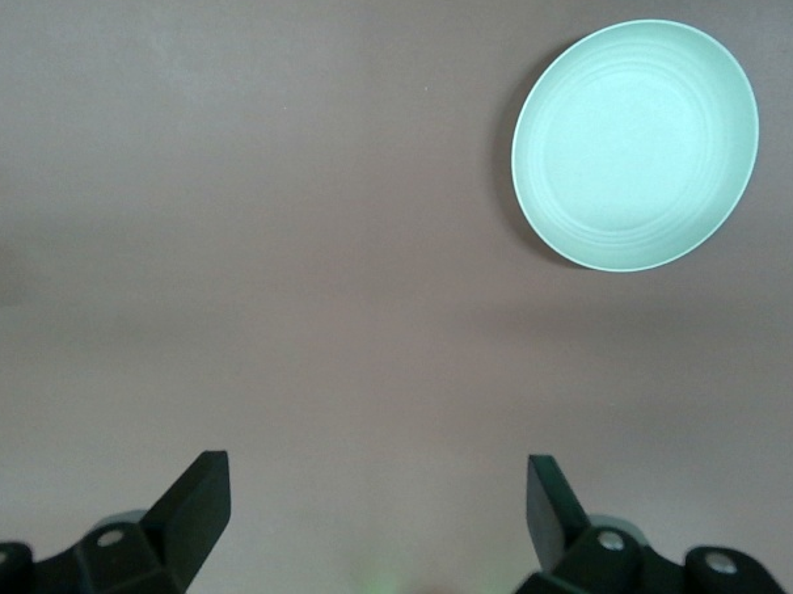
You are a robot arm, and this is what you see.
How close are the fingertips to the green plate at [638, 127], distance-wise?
42.9 centimetres
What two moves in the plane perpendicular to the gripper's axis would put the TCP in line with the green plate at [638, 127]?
22.2 centimetres to the right; 16.6 centimetres up
